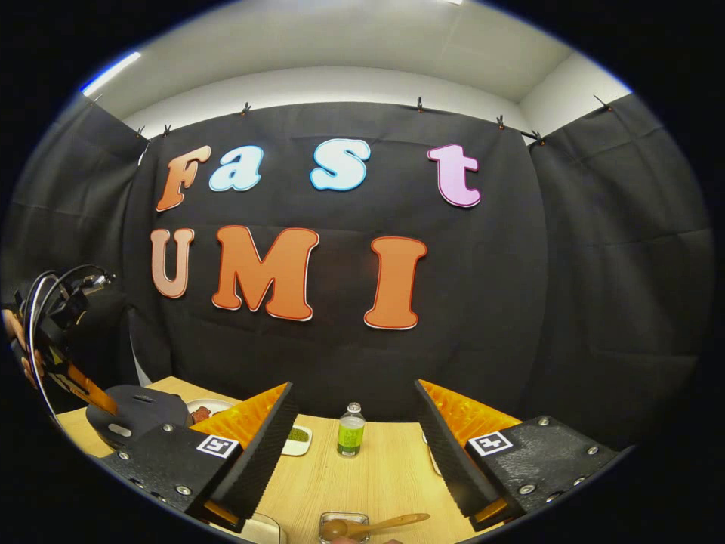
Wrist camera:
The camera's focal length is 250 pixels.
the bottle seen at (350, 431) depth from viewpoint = 43.8cm
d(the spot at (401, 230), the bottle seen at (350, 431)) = 65.5cm
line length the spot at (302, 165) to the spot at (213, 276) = 55.1cm
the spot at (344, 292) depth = 73.2cm
